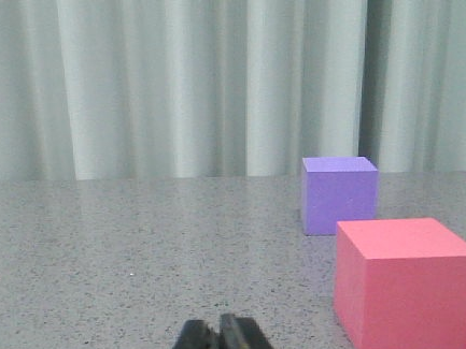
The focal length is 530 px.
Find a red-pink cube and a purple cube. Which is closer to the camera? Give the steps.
Red-pink cube: at (406, 273), depth ≈ 27.3 cm
Purple cube: at (339, 185), depth ≈ 46.1 cm
Depths: 27.3 < 46.1
Answer: red-pink cube
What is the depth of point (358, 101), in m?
0.675
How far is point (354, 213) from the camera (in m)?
0.470
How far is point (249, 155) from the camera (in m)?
0.703
